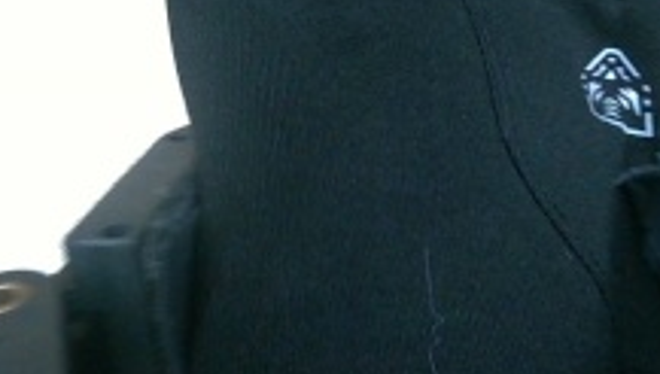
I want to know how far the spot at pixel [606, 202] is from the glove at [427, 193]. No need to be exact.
3 cm
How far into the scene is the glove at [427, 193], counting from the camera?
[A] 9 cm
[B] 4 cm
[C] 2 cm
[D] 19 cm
A
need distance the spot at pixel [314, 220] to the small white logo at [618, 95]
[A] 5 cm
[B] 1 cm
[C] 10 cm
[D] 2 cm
A
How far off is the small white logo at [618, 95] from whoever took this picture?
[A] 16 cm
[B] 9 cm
B
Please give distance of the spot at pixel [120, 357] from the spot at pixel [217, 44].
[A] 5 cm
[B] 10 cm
A
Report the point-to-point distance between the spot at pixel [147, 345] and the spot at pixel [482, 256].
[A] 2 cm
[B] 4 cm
B
